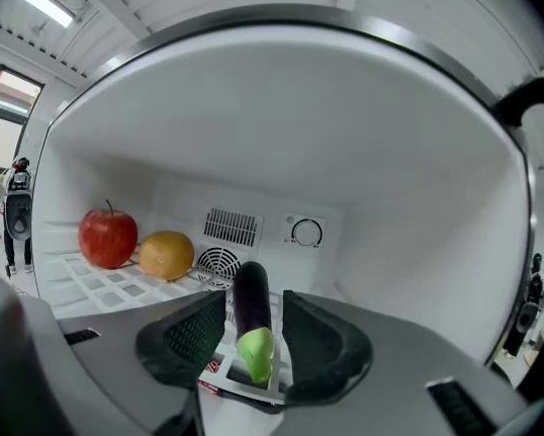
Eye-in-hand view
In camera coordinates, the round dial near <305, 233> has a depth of 225mm.
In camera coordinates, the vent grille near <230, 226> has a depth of 236mm.
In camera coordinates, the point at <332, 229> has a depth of 221mm.
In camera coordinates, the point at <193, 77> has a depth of 56mm.
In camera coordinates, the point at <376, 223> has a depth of 138mm.
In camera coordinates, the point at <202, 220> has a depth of 240mm.
